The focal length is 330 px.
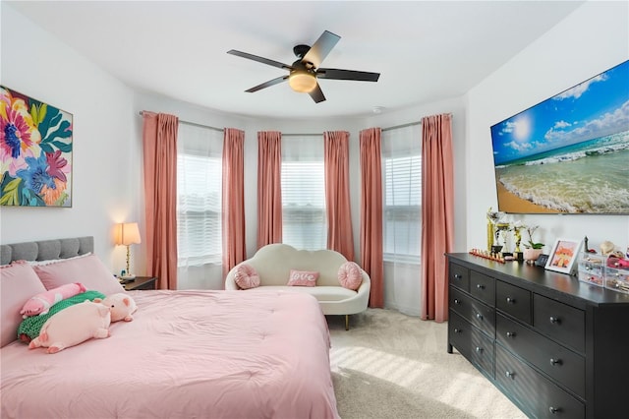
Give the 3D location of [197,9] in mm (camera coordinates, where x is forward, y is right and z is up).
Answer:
(2283, -820, 1396)

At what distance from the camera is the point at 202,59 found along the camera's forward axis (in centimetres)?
303

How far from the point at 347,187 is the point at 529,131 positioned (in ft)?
8.42

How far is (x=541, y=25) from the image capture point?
247 cm

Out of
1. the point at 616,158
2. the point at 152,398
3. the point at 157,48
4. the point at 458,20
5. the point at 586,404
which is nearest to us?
the point at 152,398

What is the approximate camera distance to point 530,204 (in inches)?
106

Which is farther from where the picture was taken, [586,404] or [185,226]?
[185,226]

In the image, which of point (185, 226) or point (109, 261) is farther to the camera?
point (185, 226)

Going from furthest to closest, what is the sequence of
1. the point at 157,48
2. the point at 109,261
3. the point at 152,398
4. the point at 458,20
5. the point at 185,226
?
the point at 185,226, the point at 109,261, the point at 157,48, the point at 458,20, the point at 152,398

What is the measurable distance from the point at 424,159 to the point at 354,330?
234 centimetres

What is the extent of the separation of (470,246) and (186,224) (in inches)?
141

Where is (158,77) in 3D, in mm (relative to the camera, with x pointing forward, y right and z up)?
(3439, -1638, 1390)

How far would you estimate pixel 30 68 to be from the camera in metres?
2.46

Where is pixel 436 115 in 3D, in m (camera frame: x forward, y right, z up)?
(4.17, 1.56, 1.20)

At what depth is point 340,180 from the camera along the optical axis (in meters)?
4.84

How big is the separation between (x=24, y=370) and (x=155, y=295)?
4.21ft

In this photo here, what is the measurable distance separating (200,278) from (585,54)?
4.58 m

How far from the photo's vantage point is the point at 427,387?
2543 millimetres

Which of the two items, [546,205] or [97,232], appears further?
[97,232]

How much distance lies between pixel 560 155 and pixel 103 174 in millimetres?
4007

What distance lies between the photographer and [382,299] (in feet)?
15.4

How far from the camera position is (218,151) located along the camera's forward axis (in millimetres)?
4676

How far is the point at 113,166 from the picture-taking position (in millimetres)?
3475
